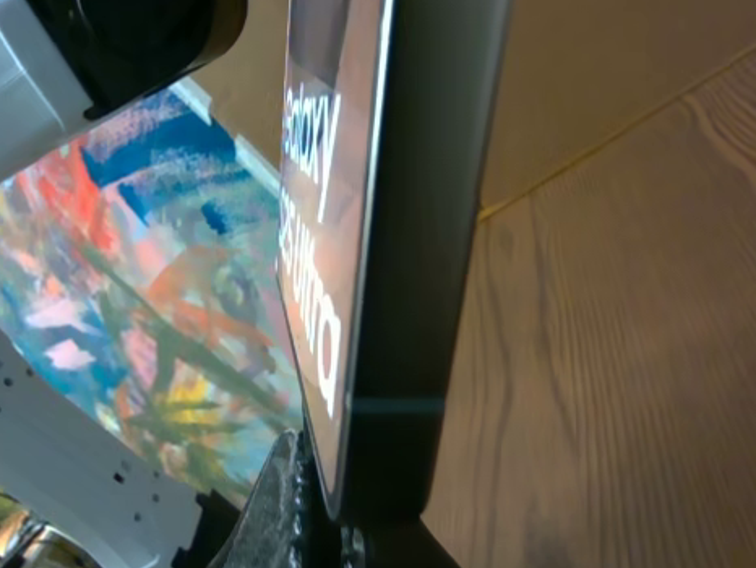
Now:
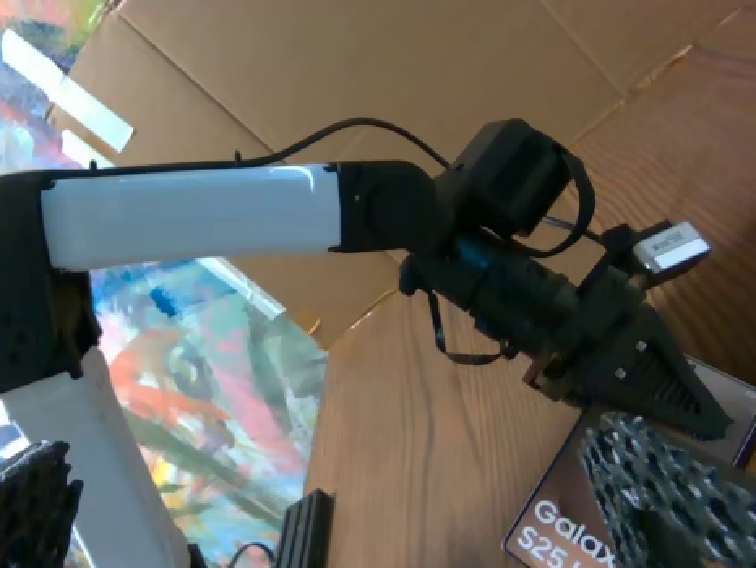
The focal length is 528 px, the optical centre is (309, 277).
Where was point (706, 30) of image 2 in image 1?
out of view
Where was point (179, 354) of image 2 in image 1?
[226, 274]
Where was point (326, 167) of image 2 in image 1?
moved
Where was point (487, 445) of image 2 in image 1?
[583, 423]
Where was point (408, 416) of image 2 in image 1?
[479, 372]
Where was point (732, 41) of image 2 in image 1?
out of view
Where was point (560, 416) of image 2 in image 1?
[690, 404]
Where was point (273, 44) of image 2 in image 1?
out of view
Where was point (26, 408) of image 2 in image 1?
moved
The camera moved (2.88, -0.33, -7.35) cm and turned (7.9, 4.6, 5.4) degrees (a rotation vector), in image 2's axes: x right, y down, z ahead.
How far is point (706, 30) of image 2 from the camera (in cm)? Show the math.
In image 1: out of view, so can't triangulate
Estimated depth: about 63.4 cm
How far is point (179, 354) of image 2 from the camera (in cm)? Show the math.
In image 1: (226, 274)
Lens distortion: small
Without the rotation = (226, 274) rotated by (-7.9, -4.6, -5.4) degrees = (184, 358)
Disparity in x = 184 - 179 = 5 px, too small to triangulate
Estimated depth: about 105.4 cm
